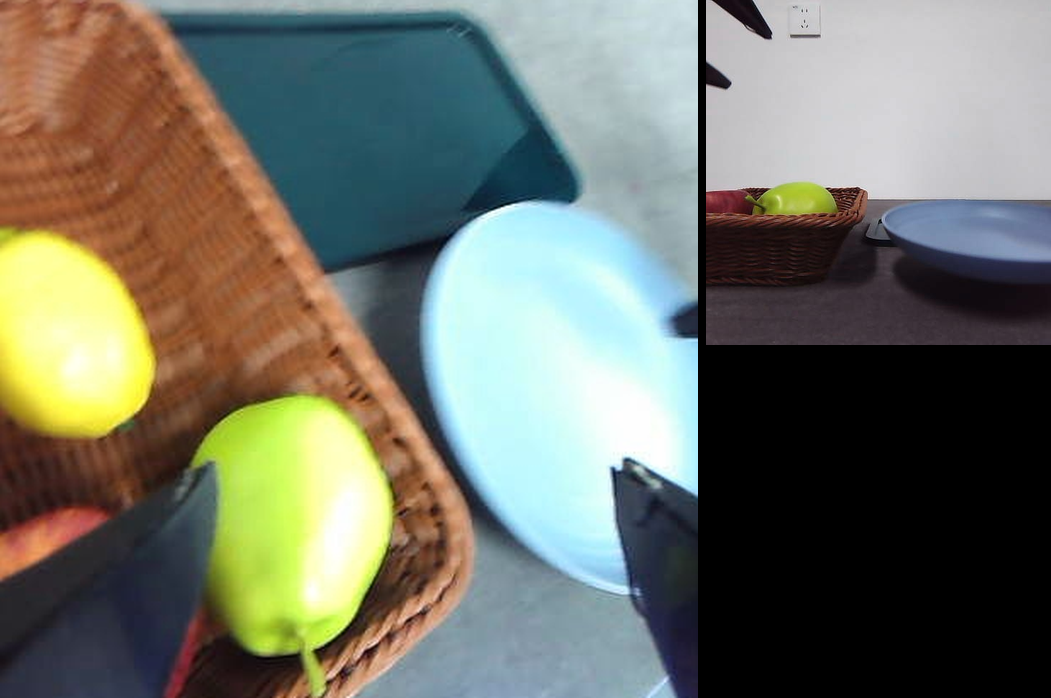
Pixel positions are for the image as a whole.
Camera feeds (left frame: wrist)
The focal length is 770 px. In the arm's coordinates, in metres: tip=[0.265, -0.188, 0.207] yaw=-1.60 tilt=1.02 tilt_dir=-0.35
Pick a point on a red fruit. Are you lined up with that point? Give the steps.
Red fruit: pixel (7, 552)
Where the gripper would land, going straight down: (174, 673)
Gap right in the image: about -0.061 m
Gap up in the image: about 0.016 m
Image right, in the arm's axes = (cos(yaw), sin(yaw)) = (cos(-1.60), sin(-1.60)) = (-0.029, -1.000)
Image up, in the arm's axes = (-sin(yaw), cos(yaw)) = (1.000, -0.029)
Move = gap right * image right + gap up * image up = -0.061 * (-0.029, -1.000) + 0.016 * (1.000, -0.029) = (0.018, 0.061) m
Goal = tip + move = (0.265, -0.188) + (0.018, 0.061) = (0.283, -0.127) m
Length of the move = sqrt(0.018^2 + 0.061^2) = 0.064 m
Lined up (within 0.02 m)? 0.064 >= 0.02, so no
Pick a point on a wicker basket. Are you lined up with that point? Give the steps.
Wicker basket: pixel (373, 415)
Where the gripper would land, going straight down: (174, 673)
Gap right in the image: about 0.049 m
Gap up in the image: about 0.087 m
Image right, in the arm's axes = (cos(yaw), sin(yaw)) = (cos(-1.60), sin(-1.60)) = (-0.029, -1.000)
Image up, in the arm's axes = (-sin(yaw), cos(yaw)) = (1.000, -0.029)
Move = gap right * image right + gap up * image up = 0.049 * (-0.029, -1.000) + 0.087 * (1.000, -0.029) = (0.086, -0.052) m
Goal = tip + move = (0.265, -0.188) + (0.086, -0.052) = (0.351, -0.240) m
Length of the move = sqrt(0.086^2 + (-0.052)^2) = 0.100 m
Lined up (within 0.02 m)? 0.100 >= 0.02, so no
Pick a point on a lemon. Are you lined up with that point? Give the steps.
Lemon: pixel (55, 338)
Where the gripper would land, going straight down: (174, 673)
Gap right in the image: about -0.065 m
Gap up in the image: about 0.084 m
Image right, in the arm's axes = (cos(yaw), sin(yaw)) = (cos(-1.60), sin(-1.60)) = (-0.029, -1.000)
Image up, in the arm's axes = (-sin(yaw), cos(yaw)) = (1.000, -0.029)
Move = gap right * image right + gap up * image up = -0.065 * (-0.029, -1.000) + 0.084 * (1.000, -0.029) = (0.086, 0.063) m
Goal = tip + move = (0.265, -0.188) + (0.086, 0.063) = (0.351, -0.125) m
Length of the move = sqrt(0.086^2 + 0.063^2) = 0.107 m
Lined up (within 0.02 m)? 0.107 >= 0.02, so no
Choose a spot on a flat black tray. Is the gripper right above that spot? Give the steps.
Flat black tray: pixel (356, 116)
Where the gripper would land, going straight down: (174, 673)
Gap right in the image: about 0.051 m
Gap up in the image: about 0.306 m
Image right, in the arm's axes = (cos(yaw), sin(yaw)) = (cos(-1.60), sin(-1.60)) = (-0.029, -1.000)
Image up, in the arm's axes = (-sin(yaw), cos(yaw)) = (1.000, -0.029)
Move = gap right * image right + gap up * image up = 0.051 * (-0.029, -1.000) + 0.306 * (1.000, -0.029) = (0.305, -0.060) m
Goal = tip + move = (0.265, -0.188) + (0.305, -0.060) = (0.570, -0.248) m
Length of the move = sqrt(0.305^2 + (-0.060)^2) = 0.311 m
Lined up (within 0.02 m)? 0.311 >= 0.02, so no
